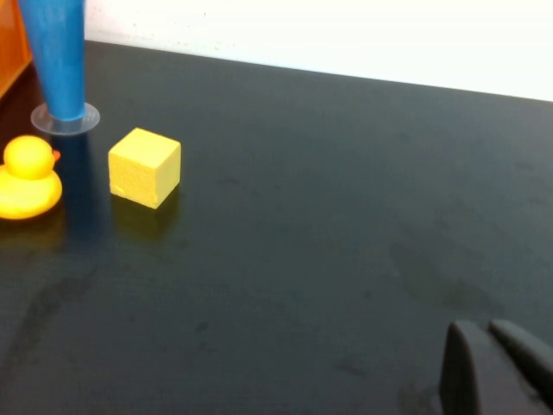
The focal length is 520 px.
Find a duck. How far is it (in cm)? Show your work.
Pixel: (28, 177)
Opposite edges: (31, 136), (31, 217)
Span in the image = 217 − 136 = 81 px
Actual span ≈ 6.0 cm
Distance from the camera = focal length × actual span / span in the image = 520 × 6.0 / 81 = 38.5 cm
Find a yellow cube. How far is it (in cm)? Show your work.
Pixel: (144, 167)
Opposite edges: (108, 155), (179, 180)
Span in the image = √((179 − 108)² + (180 − 155)²) = 75 px
Actual span ≈ 6.2 cm
Distance from the camera = focal length × actual span / span in the image = 520 × 6.2 / 75 = 43.0 cm
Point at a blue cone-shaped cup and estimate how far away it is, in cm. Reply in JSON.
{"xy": [56, 56], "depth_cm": 44.0}
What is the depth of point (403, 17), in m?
0.625
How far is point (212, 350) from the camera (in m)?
0.333
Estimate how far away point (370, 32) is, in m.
0.637
